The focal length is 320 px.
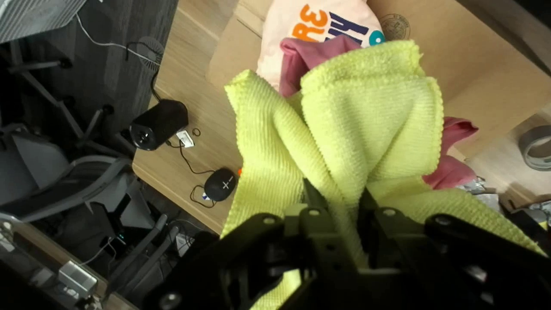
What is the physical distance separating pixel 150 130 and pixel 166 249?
2.470 metres

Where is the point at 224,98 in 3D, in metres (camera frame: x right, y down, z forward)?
(-0.164, -0.179, 0.980)

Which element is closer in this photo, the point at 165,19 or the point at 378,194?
the point at 378,194

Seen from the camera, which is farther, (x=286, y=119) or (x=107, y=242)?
(x=107, y=242)

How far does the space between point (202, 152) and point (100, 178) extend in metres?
0.961

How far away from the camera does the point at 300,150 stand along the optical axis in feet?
0.485

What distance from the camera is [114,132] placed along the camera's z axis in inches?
99.11

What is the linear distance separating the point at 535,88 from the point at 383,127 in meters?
0.428

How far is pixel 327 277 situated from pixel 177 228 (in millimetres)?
3086

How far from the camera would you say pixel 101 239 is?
279.1 cm

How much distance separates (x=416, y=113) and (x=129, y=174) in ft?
6.515

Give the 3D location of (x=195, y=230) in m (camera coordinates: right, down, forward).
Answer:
(-0.742, 0.674, 2.869)

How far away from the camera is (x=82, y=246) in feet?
8.952

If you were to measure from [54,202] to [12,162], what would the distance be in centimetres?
82.9

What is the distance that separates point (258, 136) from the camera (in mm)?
151

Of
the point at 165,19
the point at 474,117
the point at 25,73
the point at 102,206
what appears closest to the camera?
the point at 474,117

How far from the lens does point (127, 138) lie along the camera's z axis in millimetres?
2492

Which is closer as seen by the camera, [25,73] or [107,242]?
[25,73]

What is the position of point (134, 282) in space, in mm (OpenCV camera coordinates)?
(-1269, 1126, 2816)

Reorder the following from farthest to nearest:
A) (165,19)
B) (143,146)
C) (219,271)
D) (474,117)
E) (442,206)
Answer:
(165,19)
(143,146)
(474,117)
(442,206)
(219,271)

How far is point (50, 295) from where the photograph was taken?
237.1cm

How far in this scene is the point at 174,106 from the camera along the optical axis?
3.414ft

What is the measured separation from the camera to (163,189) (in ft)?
4.520
